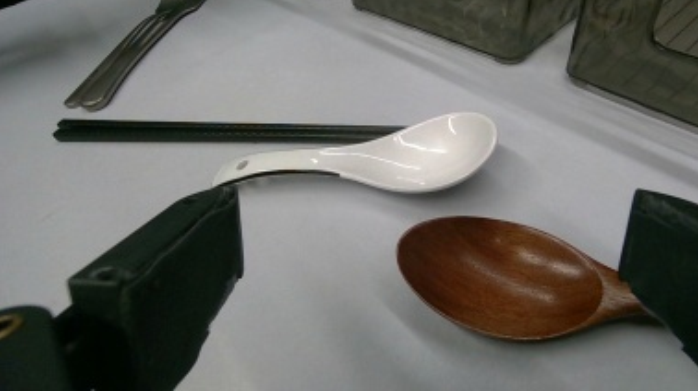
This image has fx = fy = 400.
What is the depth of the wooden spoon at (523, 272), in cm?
13.2
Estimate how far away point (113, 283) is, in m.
0.053
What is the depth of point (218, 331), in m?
0.143
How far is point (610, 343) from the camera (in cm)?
12.1
